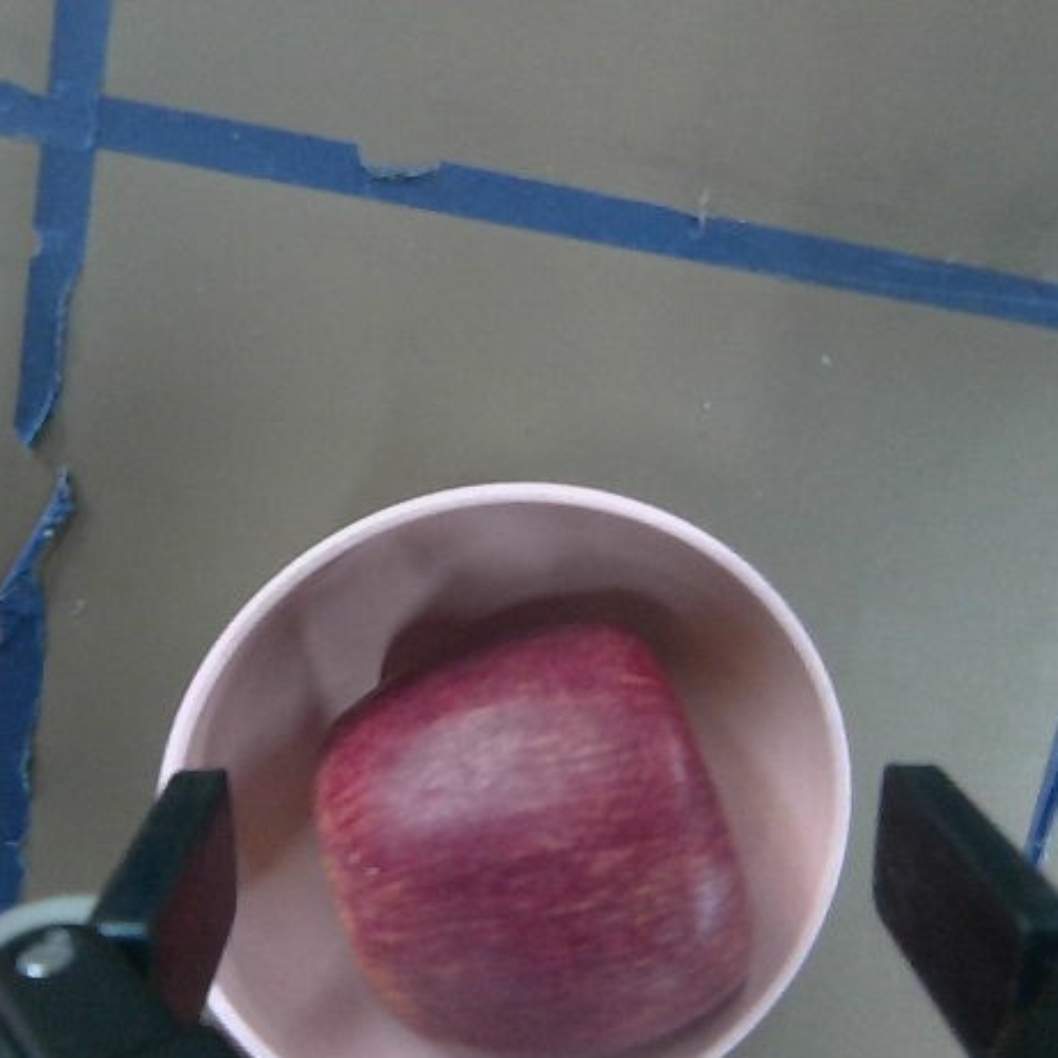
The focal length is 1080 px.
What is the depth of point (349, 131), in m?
0.212
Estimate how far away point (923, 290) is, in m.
0.234
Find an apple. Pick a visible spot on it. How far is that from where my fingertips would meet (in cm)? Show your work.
Where the fingertips would meet: pixel (550, 807), depth: about 15.9 cm
Apple: pixel (533, 870), depth: about 17.8 cm
Ahead = object depth - fingertip depth = 17.8 - 15.9 = 1.9 cm
Right of the fingertips: about -0.1 cm
Down from the fingertips: about 1.5 cm
Total distance = sqrt(ahead^2 + right^2 + down^2) = sqrt(1.9^2 + (-0.1)^2 + 1.5^2) = 2.4 cm
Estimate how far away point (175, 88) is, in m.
0.206
